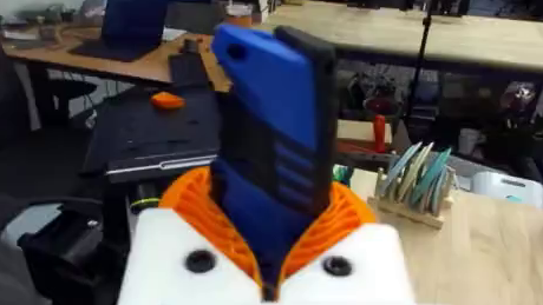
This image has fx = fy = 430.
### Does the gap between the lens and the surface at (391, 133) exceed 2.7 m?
nope

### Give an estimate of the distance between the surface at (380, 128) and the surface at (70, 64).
1.27 m

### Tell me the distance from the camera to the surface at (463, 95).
2.60 m

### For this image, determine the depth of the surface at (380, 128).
1.21 m

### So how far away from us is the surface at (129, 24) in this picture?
2.00 m

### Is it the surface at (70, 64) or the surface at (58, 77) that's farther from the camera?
the surface at (58, 77)

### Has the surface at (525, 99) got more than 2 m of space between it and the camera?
yep

